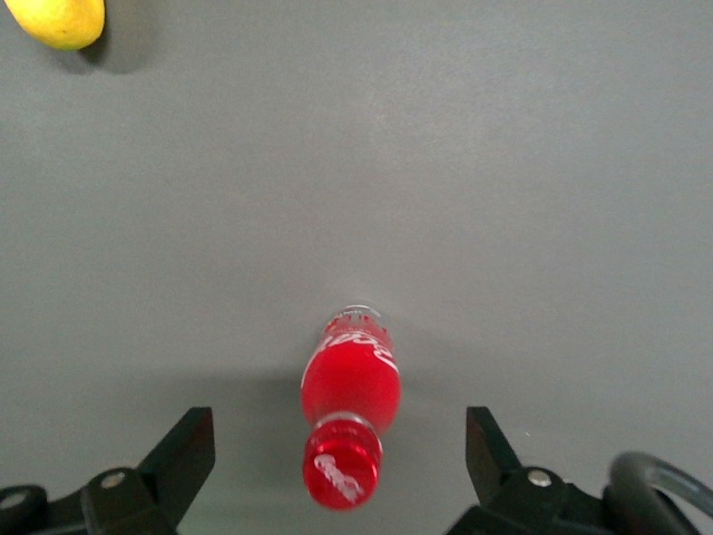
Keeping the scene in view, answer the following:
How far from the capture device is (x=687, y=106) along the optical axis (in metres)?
0.32

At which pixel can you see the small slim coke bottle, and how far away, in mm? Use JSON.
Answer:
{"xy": [350, 421], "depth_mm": 149}

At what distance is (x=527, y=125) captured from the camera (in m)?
0.32

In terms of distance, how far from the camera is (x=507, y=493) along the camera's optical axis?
0.297ft

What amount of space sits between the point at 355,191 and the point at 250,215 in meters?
0.08

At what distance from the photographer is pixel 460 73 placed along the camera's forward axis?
315 millimetres

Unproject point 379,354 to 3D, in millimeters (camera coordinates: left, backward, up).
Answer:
(-9, -218, -44)

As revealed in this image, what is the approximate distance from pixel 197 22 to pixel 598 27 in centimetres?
29.4

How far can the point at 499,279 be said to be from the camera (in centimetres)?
32.9

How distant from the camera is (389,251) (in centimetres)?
32.6

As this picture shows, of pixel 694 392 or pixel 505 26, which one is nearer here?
pixel 505 26

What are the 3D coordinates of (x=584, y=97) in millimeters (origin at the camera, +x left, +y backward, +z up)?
(-166, -317, 127)

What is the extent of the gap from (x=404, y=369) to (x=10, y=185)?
0.33m

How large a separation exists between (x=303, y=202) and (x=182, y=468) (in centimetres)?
23.1

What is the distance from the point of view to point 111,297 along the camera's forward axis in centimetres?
32.8

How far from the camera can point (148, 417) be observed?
33.7cm

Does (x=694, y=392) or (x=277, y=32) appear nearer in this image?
(x=277, y=32)
